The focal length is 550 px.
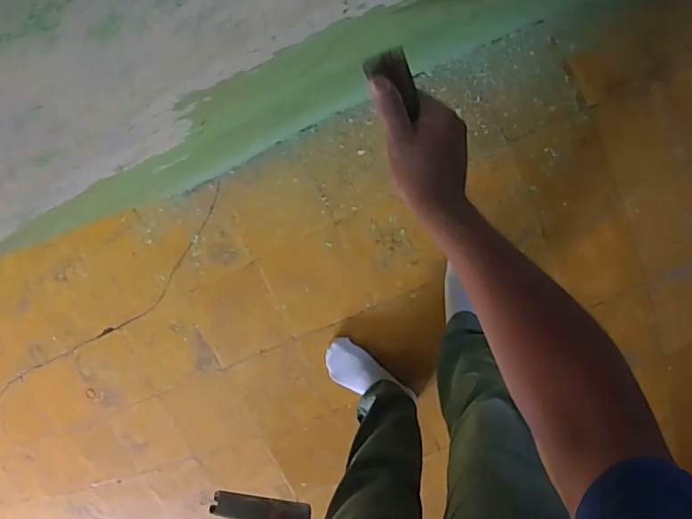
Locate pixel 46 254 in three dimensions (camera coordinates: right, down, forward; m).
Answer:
(-0.744, -0.023, 1.222)

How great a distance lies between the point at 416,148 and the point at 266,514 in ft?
1.15

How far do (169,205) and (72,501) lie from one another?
1011mm

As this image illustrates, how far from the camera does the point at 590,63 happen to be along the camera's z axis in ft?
3.27

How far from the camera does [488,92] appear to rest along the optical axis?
1051 mm

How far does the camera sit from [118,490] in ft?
4.56

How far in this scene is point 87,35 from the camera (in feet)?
0.62

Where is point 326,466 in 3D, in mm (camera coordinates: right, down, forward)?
(-38, 515, 1302)

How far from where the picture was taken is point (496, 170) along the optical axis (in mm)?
1092

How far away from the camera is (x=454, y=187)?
457 millimetres

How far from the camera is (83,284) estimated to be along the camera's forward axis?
49.15 inches

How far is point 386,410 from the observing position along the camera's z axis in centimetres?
105.3

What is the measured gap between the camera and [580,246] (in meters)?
1.12

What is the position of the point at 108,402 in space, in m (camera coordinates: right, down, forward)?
(-0.621, 0.377, 1.308)
